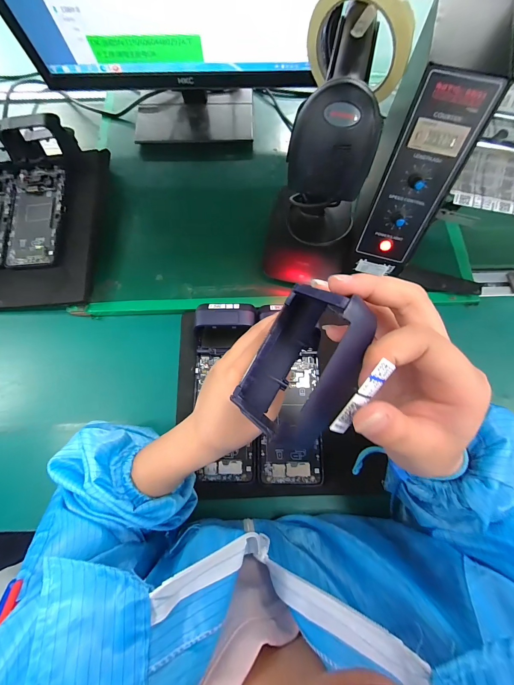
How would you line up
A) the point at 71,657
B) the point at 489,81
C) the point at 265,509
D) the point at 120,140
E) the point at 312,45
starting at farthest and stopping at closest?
the point at 120,140, the point at 265,509, the point at 312,45, the point at 489,81, the point at 71,657

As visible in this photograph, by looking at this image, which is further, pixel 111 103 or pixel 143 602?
pixel 111 103

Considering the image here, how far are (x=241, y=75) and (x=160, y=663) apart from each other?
68.0cm

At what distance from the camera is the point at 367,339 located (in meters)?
0.136

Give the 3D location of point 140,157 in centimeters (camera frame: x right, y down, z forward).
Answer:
(-21.1, -33.6, 52.7)

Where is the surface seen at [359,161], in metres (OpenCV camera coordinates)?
(0.083, -0.145, 0.233)

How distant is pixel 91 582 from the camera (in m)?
0.164

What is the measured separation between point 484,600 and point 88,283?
0.507m

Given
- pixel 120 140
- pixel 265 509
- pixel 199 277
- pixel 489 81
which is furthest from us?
pixel 120 140

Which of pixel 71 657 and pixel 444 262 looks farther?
pixel 444 262

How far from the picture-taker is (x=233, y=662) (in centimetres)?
16.4

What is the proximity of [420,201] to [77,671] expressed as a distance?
1.494ft

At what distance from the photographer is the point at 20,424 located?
54.8 cm

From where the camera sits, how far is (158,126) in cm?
53.2

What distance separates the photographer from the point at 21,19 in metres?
0.381

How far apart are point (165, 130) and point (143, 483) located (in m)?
0.589

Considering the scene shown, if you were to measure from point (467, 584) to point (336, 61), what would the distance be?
391 millimetres

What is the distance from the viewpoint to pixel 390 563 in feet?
0.774

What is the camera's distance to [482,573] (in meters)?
0.189

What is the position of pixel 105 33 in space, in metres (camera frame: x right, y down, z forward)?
(-0.208, -0.425, 0.399)

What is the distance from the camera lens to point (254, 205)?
0.473 metres

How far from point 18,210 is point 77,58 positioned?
0.782 ft
